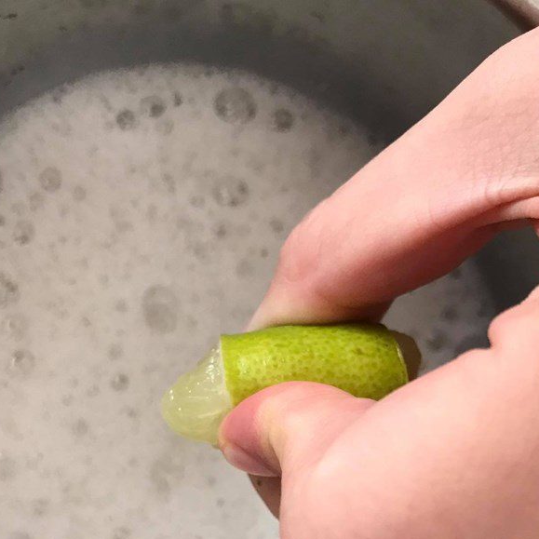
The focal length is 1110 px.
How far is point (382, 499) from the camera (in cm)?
15.6
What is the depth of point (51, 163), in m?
0.27
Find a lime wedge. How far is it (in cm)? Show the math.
Location: (287, 362)
Edge pixels: (164, 397), (413, 342)
Apparent size = √((413 − 164)² + (397 − 342)²) = 255 px
Actual size ≈ 4.8 cm
Depth = focal length × actual size / apparent size = 1110 × 4.8 / 255 = 20.9 cm
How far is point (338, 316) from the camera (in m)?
0.22
